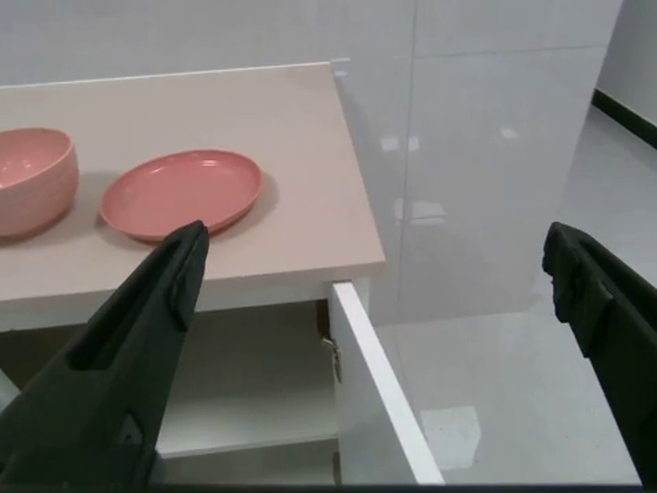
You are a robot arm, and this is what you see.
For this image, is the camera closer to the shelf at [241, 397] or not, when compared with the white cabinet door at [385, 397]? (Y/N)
N

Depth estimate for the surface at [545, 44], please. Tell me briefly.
84.5 centimetres from the camera.

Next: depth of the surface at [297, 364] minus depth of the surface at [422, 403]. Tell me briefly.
-34.9 centimetres, approximately.

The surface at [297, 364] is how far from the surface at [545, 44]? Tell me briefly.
Approximately 76.7 centimetres.

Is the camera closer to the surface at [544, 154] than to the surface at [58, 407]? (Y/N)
N

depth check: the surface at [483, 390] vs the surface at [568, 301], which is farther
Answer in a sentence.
I think the surface at [483, 390].

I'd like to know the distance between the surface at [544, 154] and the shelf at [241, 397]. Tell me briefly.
About 83.7 centimetres apart.

